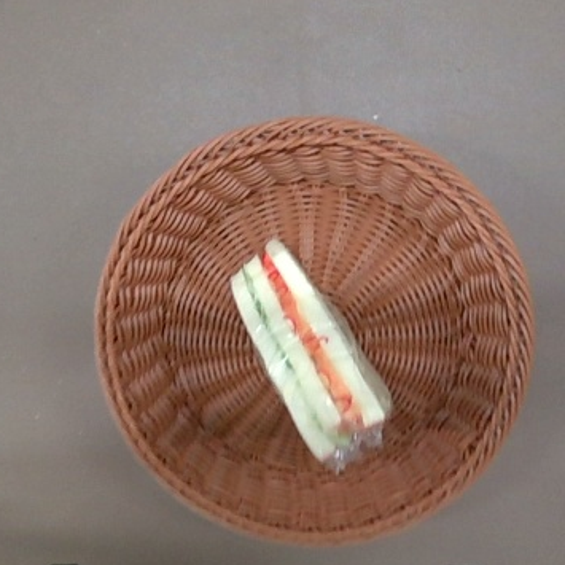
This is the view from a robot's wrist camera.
is the round reddish-brown basket @ (167, 304) thinner than 0.46 m across
1: No
2: Yes
2
ok so the round reddish-brown basket @ (167, 304) and the sandwich @ (312, 360), which one is further away from the camera in this shot
1: the sandwich
2: the round reddish-brown basket
2
